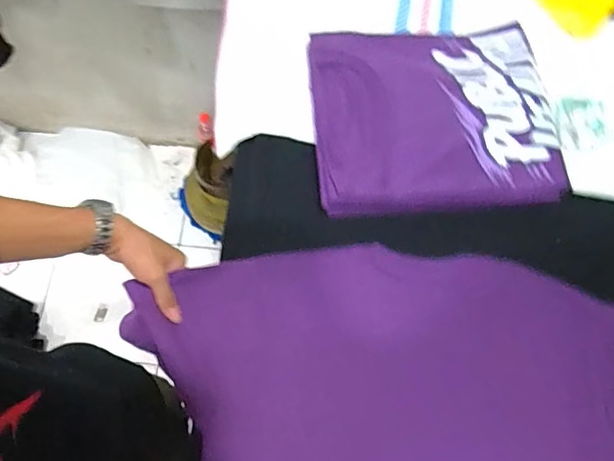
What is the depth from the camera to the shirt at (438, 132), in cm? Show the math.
Opposite edges: (313, 119), (553, 119)
Real size parallel to the image plane ≈ 34.5 cm
Size in the image = 553 - 313 = 240 px
Focal length ≈ 470 px
Depth = focal length * real size / size in the image = 470 * 34.5 / 240 = 67.6 cm
